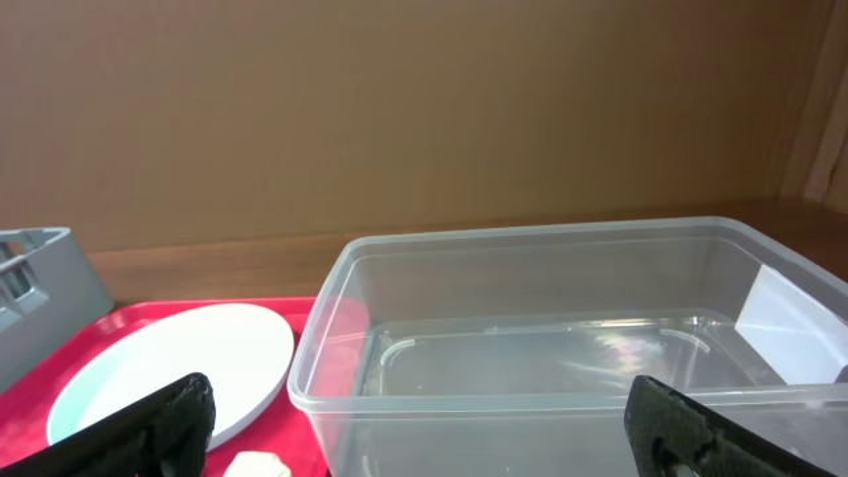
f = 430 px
[INFO] the plate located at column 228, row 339 lateral offset from jaws (centimetres): left 18.1
[INFO] side offset from the jaws to the red tray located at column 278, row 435 (centimetres): left 10.4
[INFO] axial distance tip to the red tray (centimetres): 15.0
[INFO] tool-frame up/down offset to the red tray (centimetres): down 18.9
[INFO] the plate forward separation from the fingertips along the gripper's pointing direction (centimetres): 25.2
